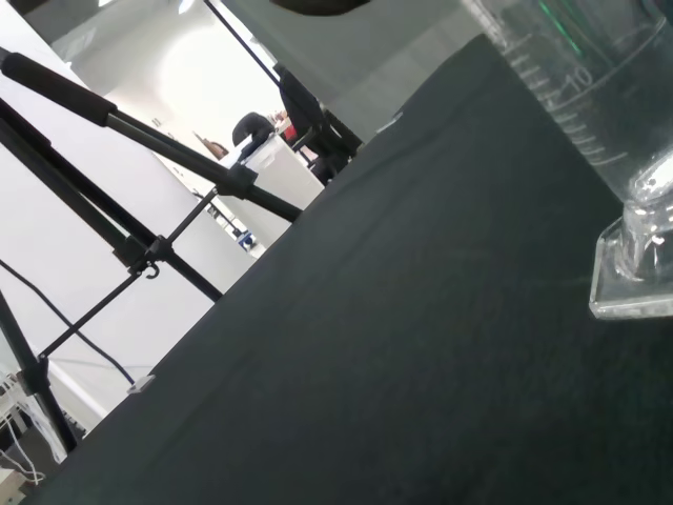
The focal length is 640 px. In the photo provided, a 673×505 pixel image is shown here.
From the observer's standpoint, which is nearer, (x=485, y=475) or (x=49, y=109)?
(x=485, y=475)

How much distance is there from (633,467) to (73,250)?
2397 millimetres

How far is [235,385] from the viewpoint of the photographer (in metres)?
0.373

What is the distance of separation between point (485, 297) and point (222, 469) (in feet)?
0.461

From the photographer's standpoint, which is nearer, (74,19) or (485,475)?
(485,475)

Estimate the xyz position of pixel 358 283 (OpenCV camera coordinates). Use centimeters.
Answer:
(1.1, 1.7, 36.3)

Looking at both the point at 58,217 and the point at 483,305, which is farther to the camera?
the point at 58,217

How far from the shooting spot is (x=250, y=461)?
0.270 m

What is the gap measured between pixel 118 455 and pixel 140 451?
44 millimetres

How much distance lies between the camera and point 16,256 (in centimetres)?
219.4

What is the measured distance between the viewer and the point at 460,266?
0.277m

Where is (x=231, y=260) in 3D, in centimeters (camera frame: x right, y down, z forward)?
(-49.7, 3.2, 296.2)

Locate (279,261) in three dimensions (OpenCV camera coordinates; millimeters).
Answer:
(-56, 7, 595)

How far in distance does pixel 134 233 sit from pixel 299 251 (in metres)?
0.436

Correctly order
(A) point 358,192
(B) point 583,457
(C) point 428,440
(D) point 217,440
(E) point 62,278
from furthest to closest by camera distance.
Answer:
1. (E) point 62,278
2. (A) point 358,192
3. (D) point 217,440
4. (C) point 428,440
5. (B) point 583,457

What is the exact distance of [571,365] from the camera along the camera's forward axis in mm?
170

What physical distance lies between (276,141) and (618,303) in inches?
111.25

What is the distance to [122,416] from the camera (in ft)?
1.748

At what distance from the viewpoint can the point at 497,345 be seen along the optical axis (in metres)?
0.204

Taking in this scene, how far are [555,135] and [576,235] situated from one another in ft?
0.383

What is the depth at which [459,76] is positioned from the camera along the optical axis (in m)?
0.705

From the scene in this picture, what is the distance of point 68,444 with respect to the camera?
2.417 ft

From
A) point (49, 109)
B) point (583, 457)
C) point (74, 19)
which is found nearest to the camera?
point (583, 457)
